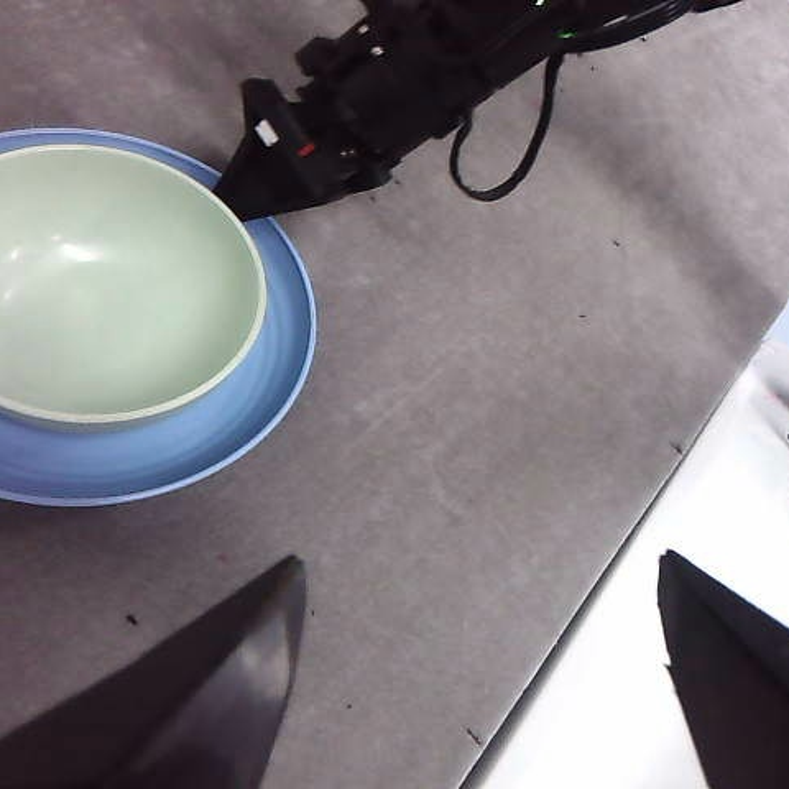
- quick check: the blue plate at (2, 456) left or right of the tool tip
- To center on the blue plate at (2, 456), the arm must translate left.
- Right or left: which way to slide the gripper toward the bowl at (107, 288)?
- To reach the bowl at (107, 288), the hand has to go left.
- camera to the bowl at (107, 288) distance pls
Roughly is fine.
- The distance from the camera to the bowl at (107, 288) is 348 millimeters.
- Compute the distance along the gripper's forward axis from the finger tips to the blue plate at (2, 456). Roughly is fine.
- The gripper's remaining advance to be level with the blue plate at (2, 456) is 161 millimeters.
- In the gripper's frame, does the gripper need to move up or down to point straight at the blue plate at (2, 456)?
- For pointing at the blue plate at (2, 456), the required vertical shift in the gripper's frame is down.
